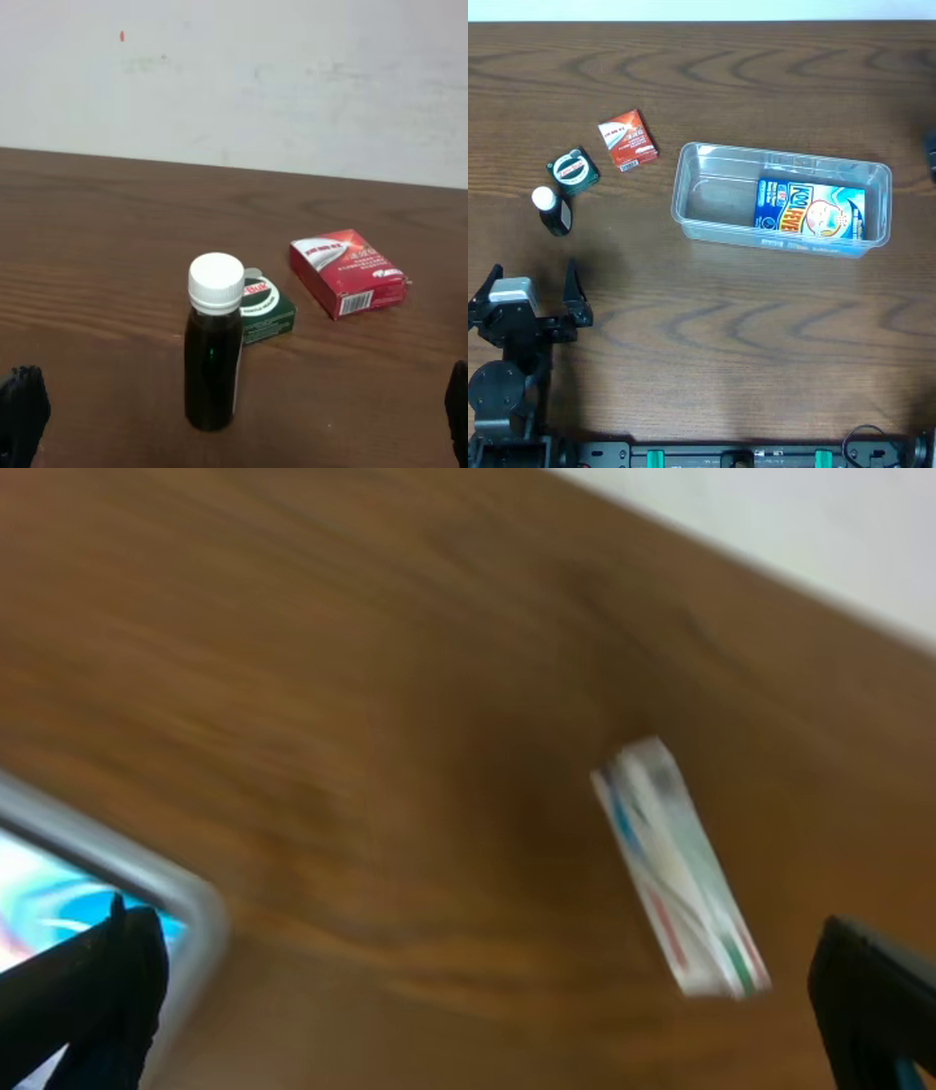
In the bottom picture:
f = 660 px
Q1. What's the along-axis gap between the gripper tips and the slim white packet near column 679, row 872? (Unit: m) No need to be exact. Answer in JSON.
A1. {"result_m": 0.19}

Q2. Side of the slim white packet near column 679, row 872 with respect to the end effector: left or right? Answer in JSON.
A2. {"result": "right"}

